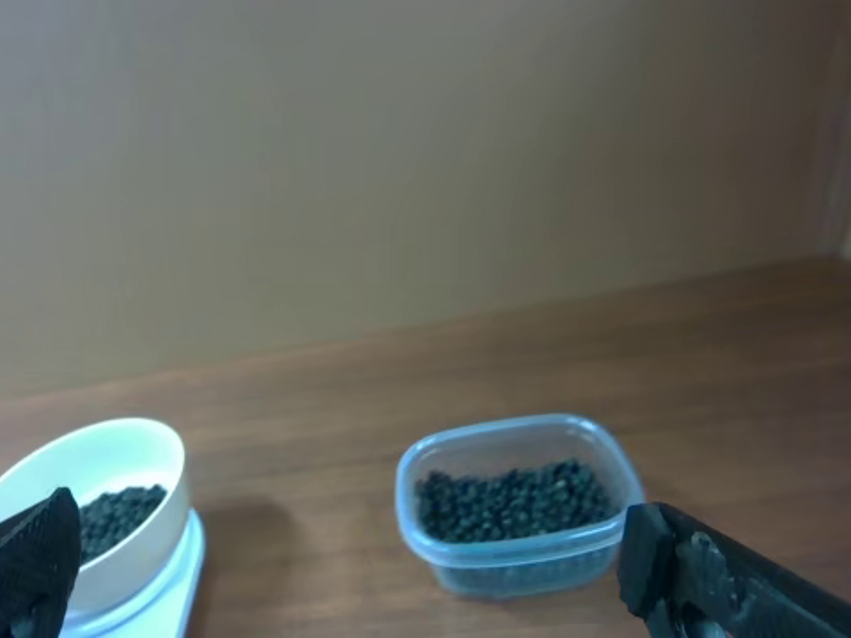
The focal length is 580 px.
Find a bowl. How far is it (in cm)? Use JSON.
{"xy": [552, 560], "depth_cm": 35.0}
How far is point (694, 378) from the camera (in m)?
0.56
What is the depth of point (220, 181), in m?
0.65
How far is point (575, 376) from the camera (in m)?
0.59
